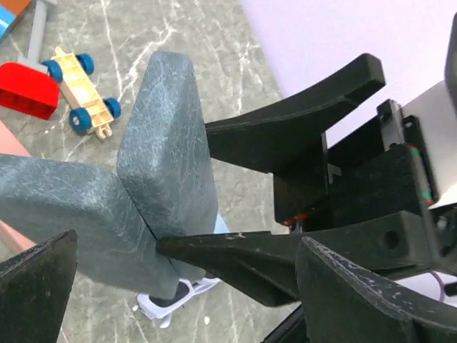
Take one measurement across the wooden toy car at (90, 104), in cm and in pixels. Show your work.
Physical size ~ 11.2 cm
Edge pixels: (68, 53), (105, 137)
Size in the image = sqrt((105 - 68)**2 + (137 - 53)**2) = 92 px
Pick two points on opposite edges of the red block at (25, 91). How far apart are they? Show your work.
Physical size ~ 4.7 cm
Edge pixels: (19, 111), (33, 70)
Size in the image = sqrt((33 - 19)**2 + (111 - 70)**2) = 43 px
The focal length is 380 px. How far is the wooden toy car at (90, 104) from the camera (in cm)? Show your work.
Distance from the camera = focal length * physical size / size in the image = 380 * 11.2 / 92 = 46.3 cm
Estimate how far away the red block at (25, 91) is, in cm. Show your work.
Distance from the camera = focal length * physical size / size in the image = 380 * 4.7 / 43 = 41.5 cm
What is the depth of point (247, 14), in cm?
81.8
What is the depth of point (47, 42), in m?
0.47
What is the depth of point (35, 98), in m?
0.40
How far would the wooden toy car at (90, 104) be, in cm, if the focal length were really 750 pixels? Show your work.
Distance from the camera = focal length * physical size / size in the image = 750 * 11.2 / 92 = 91.3 cm
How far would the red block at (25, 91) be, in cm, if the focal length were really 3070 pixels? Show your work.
Distance from the camera = focal length * physical size / size in the image = 3070 * 4.7 / 43 = 335.6 cm
